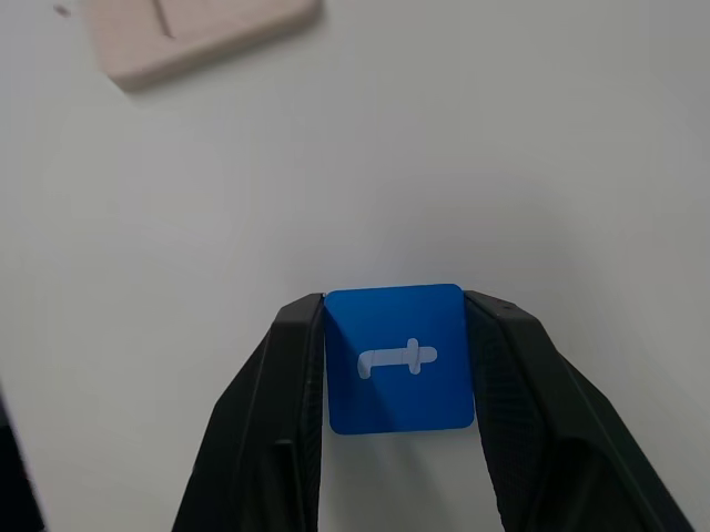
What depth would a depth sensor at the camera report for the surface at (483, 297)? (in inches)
3.6
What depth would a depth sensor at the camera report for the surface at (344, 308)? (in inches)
3.7
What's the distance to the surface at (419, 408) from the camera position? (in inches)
3.6
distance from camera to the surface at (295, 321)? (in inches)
3.1
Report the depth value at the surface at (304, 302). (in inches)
3.6
